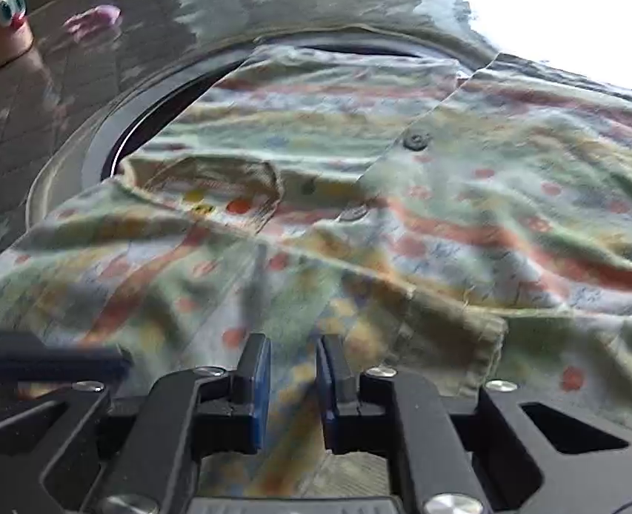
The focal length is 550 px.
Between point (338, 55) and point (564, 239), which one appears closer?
point (564, 239)

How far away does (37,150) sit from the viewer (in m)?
0.350

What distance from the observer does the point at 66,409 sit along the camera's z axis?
0.267ft

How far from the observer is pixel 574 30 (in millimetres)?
362

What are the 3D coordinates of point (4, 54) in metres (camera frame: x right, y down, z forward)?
(-0.353, -0.225, 0.521)

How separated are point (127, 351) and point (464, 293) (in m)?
0.119

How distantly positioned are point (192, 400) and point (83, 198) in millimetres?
207

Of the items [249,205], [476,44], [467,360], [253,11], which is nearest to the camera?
[467,360]

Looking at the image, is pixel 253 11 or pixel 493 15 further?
pixel 253 11

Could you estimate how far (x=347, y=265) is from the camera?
7.79 inches

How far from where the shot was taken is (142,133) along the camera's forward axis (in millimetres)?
347

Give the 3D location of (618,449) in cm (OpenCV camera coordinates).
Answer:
(4.7, 3.0, 7.2)

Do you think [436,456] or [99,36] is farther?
[99,36]

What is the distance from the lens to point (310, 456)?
0.514ft

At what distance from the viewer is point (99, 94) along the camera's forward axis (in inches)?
15.80

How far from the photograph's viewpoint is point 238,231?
21.8 cm

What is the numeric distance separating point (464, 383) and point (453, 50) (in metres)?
0.275

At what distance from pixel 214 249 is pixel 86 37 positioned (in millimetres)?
448

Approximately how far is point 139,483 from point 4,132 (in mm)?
415

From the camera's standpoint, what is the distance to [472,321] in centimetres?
17.2

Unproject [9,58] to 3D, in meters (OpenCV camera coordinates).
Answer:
(-0.349, -0.222, 0.527)

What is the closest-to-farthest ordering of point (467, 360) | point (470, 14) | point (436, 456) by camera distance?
1. point (436, 456)
2. point (467, 360)
3. point (470, 14)

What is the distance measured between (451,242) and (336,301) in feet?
0.204
